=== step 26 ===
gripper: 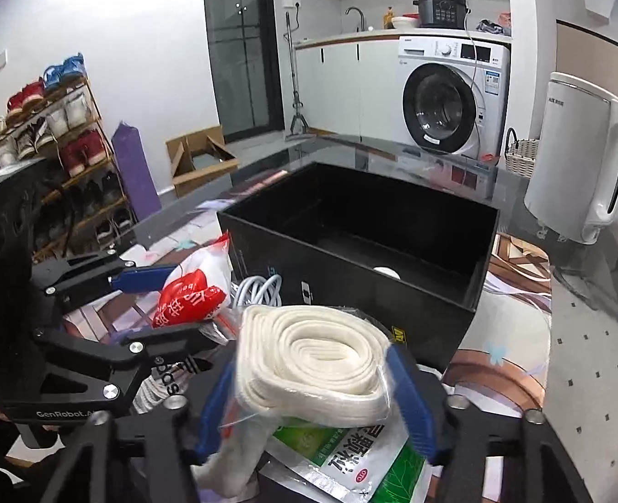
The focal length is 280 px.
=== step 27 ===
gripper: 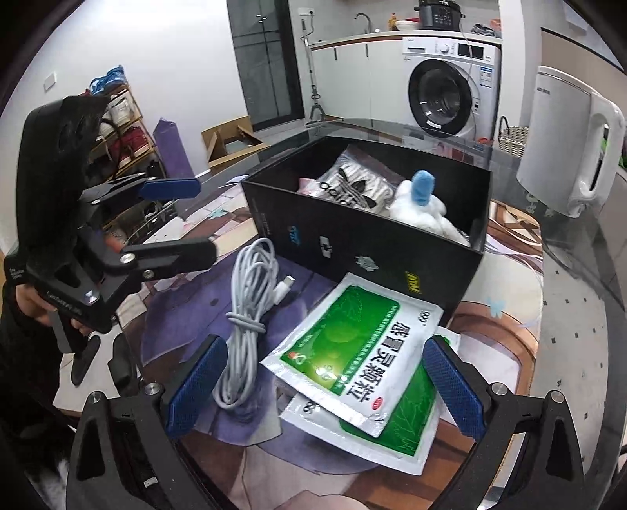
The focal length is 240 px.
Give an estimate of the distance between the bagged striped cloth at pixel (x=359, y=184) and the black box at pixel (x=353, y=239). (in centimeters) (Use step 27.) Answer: 7.6
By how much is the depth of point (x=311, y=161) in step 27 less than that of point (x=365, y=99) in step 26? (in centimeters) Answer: 147.9
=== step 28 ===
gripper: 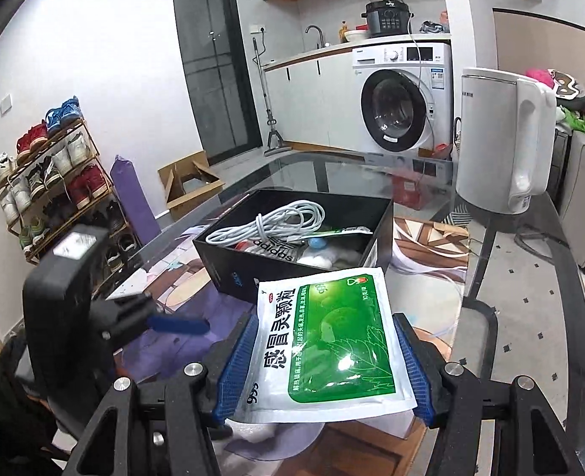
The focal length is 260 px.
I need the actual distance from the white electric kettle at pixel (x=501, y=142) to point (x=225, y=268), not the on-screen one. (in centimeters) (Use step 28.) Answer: 40.3
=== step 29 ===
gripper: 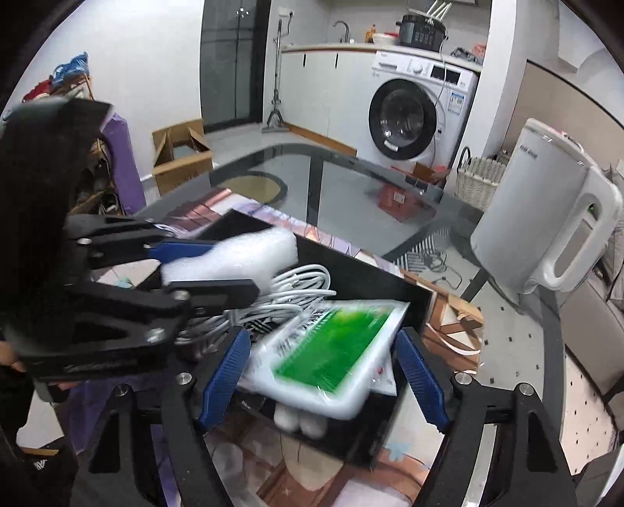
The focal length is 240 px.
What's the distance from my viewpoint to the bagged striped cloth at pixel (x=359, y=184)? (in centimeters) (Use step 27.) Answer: 19.8
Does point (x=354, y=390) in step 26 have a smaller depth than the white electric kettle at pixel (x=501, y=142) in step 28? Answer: yep
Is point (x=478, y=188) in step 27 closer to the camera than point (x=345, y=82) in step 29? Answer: yep
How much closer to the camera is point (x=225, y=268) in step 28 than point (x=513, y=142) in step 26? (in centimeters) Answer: 64.5
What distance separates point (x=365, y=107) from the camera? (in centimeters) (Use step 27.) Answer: 163.3
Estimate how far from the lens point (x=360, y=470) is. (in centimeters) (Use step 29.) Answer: 12.7
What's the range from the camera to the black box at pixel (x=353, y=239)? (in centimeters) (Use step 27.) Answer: 14.8
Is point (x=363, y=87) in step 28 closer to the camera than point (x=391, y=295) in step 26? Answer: nope
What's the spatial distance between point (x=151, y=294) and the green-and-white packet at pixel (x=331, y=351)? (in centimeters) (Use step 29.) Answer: 9.6
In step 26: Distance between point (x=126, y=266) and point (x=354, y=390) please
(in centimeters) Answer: 16.7
